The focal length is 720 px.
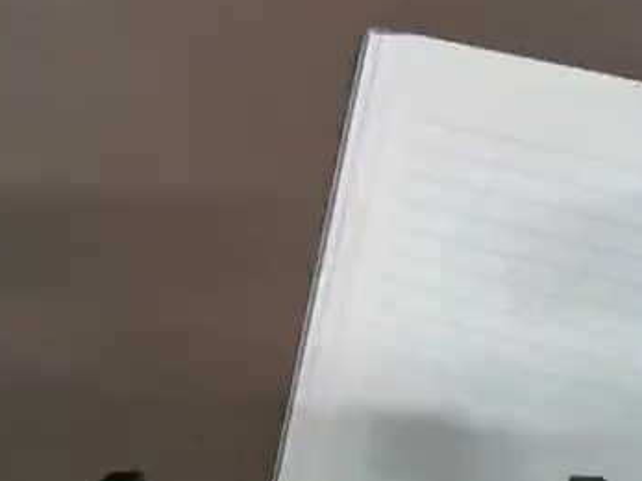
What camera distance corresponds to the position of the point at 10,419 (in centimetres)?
23.6

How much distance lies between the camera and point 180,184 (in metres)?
0.221

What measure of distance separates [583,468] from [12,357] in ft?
0.592

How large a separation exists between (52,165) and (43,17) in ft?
0.141

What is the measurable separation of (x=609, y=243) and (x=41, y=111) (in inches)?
6.78

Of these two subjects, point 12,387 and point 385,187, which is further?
point 12,387

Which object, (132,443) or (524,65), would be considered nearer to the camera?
(524,65)

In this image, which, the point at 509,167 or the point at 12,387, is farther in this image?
the point at 12,387

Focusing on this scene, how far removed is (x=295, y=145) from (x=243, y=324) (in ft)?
0.187

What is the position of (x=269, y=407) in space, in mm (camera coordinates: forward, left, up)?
(225, 16, -52)

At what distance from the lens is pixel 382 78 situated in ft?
0.678

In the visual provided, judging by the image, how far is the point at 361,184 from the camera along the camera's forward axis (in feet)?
0.690

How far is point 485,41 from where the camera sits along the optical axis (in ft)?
0.672

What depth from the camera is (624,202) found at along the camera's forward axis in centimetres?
20.0

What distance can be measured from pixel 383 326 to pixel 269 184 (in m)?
0.055

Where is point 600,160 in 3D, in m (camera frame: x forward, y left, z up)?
(0.200, -0.080, 0.023)

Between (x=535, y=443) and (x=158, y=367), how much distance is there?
0.389 ft

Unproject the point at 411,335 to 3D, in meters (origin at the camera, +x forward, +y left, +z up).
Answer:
(0.213, -0.027, -0.029)

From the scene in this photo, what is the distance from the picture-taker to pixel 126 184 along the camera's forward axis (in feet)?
0.730

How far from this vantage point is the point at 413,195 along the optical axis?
20.8cm

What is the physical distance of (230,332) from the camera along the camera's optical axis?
0.224 m
